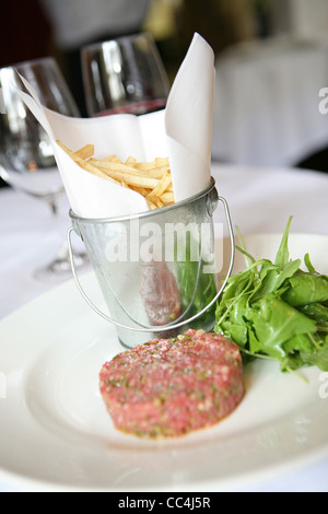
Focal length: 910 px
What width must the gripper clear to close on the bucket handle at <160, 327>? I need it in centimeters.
Somewhere near 10 centimeters.

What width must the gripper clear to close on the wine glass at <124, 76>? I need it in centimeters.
Somewhere near 9 centimeters.

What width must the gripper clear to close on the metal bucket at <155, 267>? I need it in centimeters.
Somewhere near 9 centimeters.

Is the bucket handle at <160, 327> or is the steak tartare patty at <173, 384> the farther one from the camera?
the bucket handle

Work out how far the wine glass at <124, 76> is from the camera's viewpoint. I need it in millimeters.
It's about 909 millimeters away.

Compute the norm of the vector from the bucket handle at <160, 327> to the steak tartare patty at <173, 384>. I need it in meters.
Best guess: 0.11 meters.

